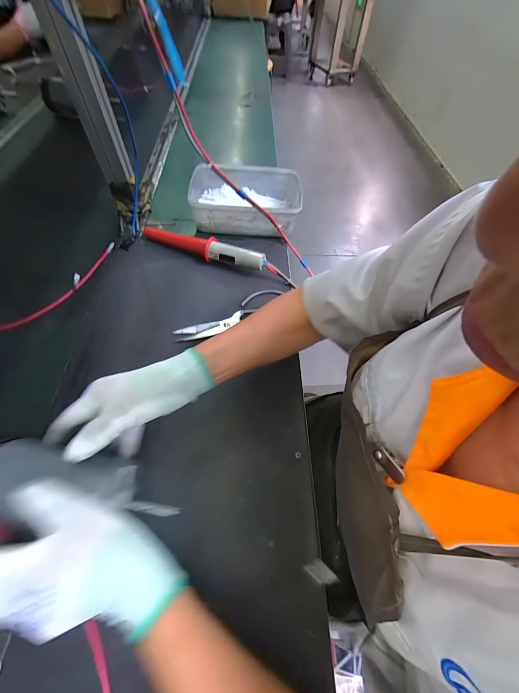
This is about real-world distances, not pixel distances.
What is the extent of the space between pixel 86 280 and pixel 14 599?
1.435 feet

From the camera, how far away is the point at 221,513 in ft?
1.023

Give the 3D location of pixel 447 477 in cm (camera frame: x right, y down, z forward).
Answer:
(11.0, 7.6, 15.9)

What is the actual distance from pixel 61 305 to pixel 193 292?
21.9 centimetres

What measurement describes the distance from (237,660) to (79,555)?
0.479 ft

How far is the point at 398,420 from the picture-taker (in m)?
0.209

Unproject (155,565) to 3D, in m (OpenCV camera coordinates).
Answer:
(-0.087, 0.183, 0.228)

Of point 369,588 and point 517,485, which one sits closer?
point 517,485

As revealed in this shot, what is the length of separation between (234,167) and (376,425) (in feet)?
1.982

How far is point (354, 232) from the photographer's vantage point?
200.4cm

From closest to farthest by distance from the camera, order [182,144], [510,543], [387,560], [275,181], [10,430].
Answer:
[510,543] → [387,560] → [10,430] → [275,181] → [182,144]

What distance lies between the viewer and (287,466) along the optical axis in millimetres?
347

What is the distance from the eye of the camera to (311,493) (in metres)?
0.331

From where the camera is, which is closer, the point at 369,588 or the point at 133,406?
the point at 369,588

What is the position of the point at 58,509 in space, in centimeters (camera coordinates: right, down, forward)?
(-16.6, 13.4, 22.4)

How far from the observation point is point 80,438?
254 mm

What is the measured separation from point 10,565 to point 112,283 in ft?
1.339

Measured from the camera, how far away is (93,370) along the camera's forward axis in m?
0.392

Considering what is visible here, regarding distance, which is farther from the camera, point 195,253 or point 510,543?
point 195,253

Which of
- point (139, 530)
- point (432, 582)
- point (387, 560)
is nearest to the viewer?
point (432, 582)

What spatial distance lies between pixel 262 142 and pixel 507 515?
1.312 meters

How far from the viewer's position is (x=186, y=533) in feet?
0.958

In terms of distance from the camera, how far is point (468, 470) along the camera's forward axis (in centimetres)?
16.9
